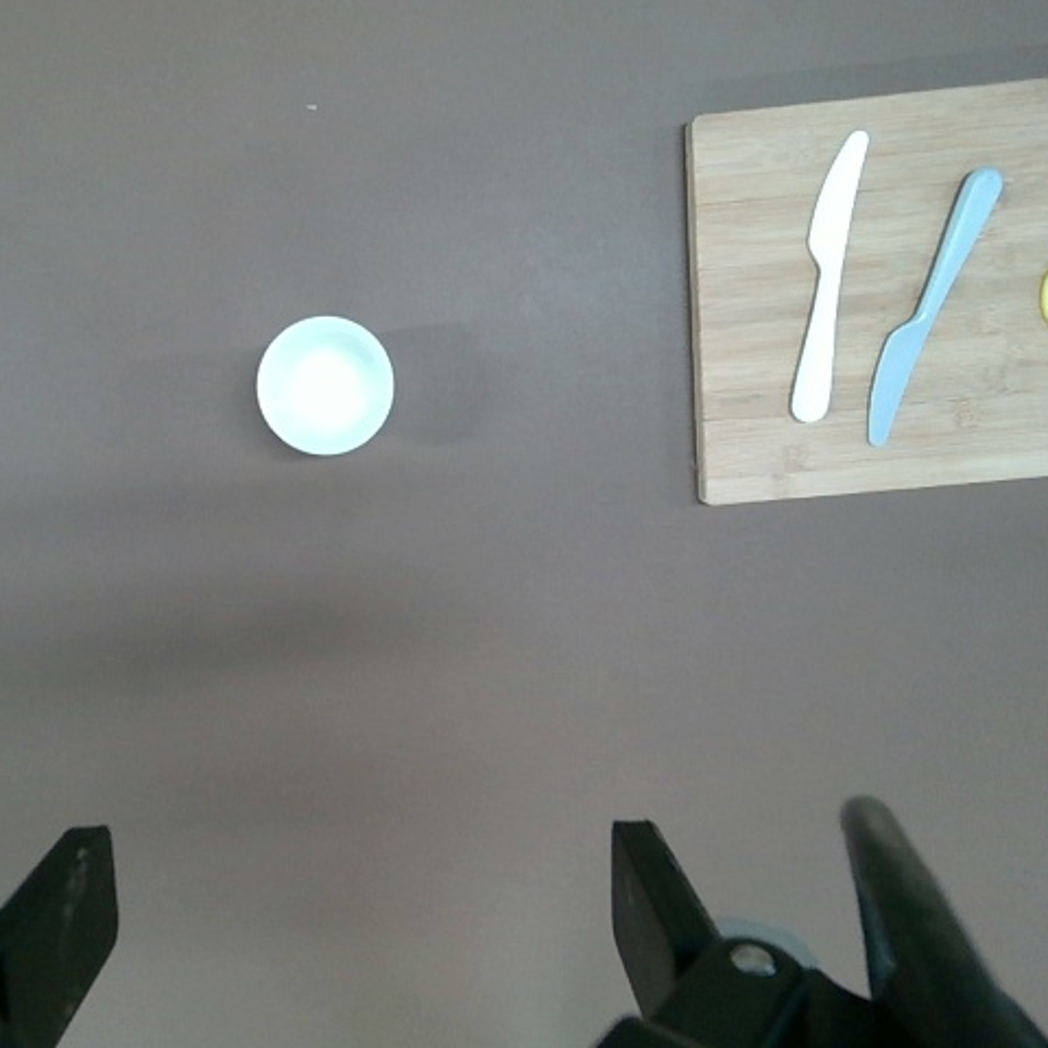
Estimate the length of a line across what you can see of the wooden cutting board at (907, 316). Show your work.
Actual size ≈ 23.9 cm
Opposite edges: (888, 96), (922, 486)
Apparent size = √((922 − 888)² + (486 − 96)²) = 391 px
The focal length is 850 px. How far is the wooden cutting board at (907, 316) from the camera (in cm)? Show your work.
Depth = focal length × actual size ÷ apparent size = 850 × 23.9 ÷ 391 = 52.0 cm
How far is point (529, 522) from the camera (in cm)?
56.4
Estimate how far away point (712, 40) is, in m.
0.508
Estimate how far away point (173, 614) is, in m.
0.580
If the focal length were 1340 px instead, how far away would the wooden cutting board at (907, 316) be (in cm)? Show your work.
Depth = focal length × actual size ÷ apparent size = 1340 × 23.9 ÷ 391 = 81.9 cm
